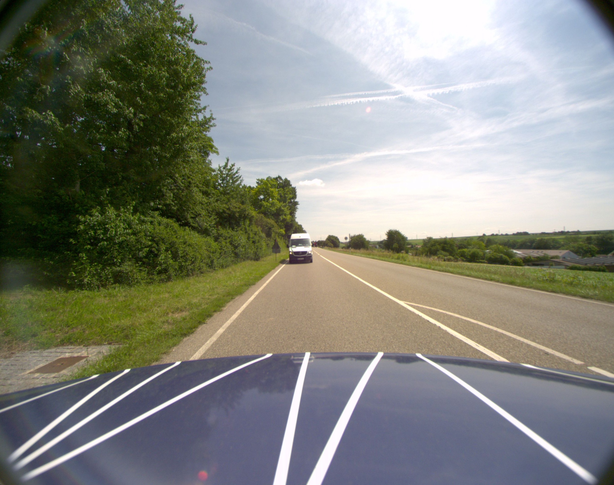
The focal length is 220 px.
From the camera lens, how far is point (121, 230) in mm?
7042

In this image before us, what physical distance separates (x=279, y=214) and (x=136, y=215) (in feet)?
131

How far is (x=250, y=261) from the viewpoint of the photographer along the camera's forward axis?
20085 mm

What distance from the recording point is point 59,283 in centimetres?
637

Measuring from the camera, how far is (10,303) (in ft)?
17.4

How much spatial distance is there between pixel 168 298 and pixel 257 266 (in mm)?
9647

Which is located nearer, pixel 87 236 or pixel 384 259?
pixel 87 236

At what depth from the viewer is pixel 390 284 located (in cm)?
884

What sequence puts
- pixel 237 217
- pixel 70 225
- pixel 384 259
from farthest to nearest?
1. pixel 384 259
2. pixel 237 217
3. pixel 70 225

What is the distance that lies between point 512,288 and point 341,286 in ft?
20.2

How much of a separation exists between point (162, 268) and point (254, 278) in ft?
12.0

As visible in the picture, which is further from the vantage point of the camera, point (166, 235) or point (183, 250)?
point (183, 250)

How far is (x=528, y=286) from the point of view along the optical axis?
7.68 meters

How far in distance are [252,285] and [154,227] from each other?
464cm

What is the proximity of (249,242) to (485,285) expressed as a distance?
56.2ft

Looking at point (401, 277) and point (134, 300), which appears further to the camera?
point (401, 277)

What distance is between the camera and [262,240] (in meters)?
24.8

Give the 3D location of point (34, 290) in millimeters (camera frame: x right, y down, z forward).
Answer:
(-7854, 1304, 6180)

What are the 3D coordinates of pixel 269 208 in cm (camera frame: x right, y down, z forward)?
(-773, -731, 4310)

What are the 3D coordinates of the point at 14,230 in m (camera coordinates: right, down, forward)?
(-11.26, -0.55, 8.25)

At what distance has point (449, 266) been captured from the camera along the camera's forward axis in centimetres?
1421

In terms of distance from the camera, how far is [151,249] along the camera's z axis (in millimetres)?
7919

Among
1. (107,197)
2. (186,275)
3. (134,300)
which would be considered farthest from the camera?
(186,275)
